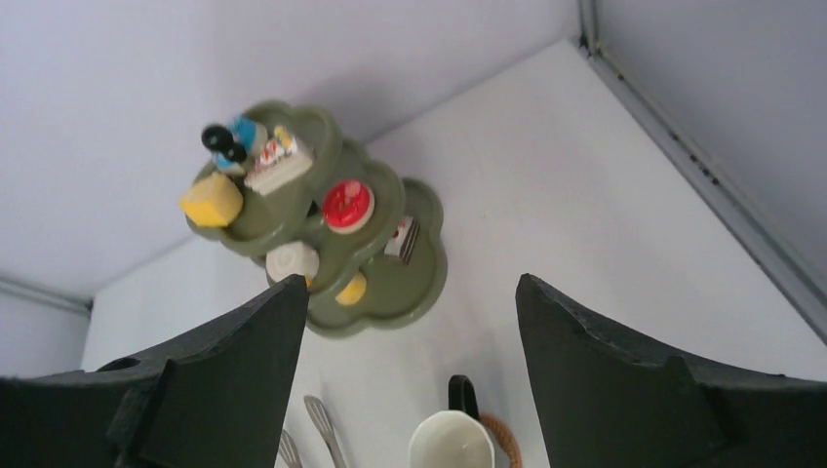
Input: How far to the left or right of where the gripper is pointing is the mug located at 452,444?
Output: Right: 3.5 cm.
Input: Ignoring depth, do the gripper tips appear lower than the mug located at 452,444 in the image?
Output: No.
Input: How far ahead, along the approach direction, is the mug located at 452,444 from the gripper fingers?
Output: 1.3 cm.
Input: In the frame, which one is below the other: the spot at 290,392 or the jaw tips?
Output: The spot at 290,392.
